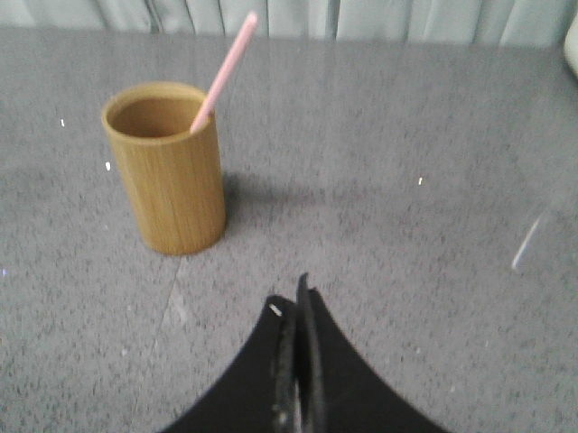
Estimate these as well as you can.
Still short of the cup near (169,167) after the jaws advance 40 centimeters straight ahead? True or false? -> false
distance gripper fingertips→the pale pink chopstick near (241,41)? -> approx. 22.5 centimeters
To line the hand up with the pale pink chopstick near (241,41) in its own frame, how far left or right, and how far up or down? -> 3.4 centimeters to the left, then 7.0 centimeters up
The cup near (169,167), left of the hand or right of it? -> left
